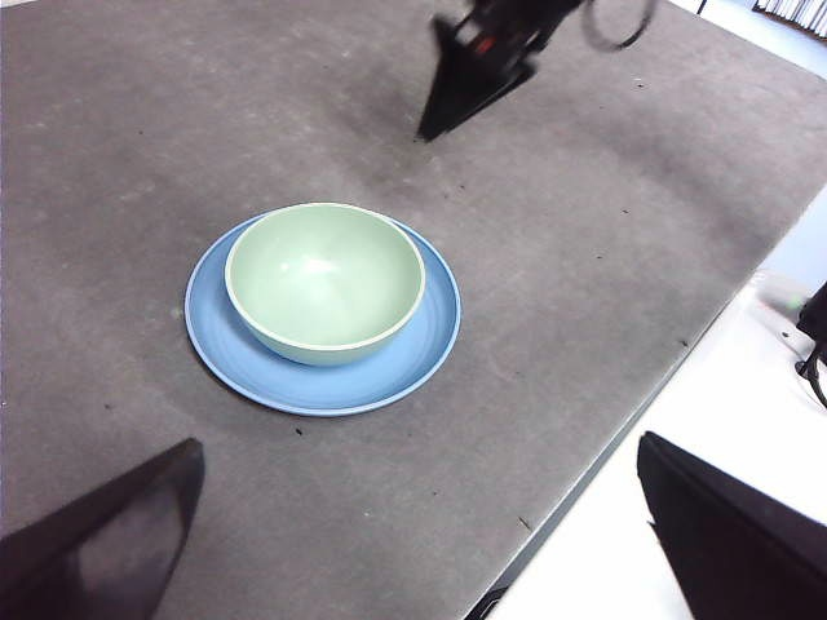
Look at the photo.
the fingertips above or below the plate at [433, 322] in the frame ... below
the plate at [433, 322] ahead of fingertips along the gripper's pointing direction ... 12.6 inches
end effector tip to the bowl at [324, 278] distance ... 14.2 inches
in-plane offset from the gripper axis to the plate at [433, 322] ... right 0.3 inches, down 3.8 inches
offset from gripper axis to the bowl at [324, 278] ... left 3.1 inches, down 2.7 inches
